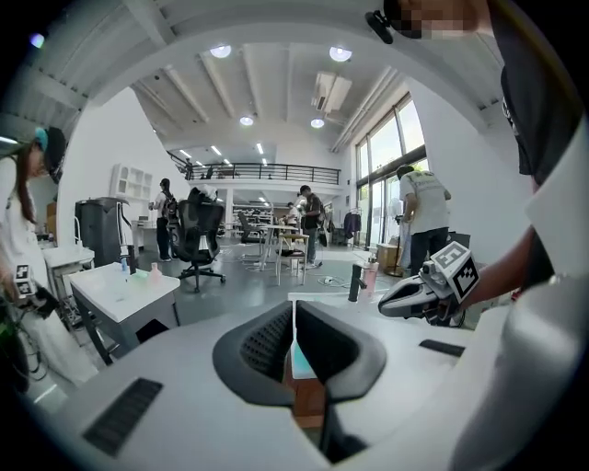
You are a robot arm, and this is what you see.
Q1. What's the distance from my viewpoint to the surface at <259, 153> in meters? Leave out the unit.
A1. 7.04

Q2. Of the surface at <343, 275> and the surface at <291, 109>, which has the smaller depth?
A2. surface at <343, 275>

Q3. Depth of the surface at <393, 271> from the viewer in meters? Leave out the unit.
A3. 2.38

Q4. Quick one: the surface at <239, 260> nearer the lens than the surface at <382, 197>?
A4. Yes.

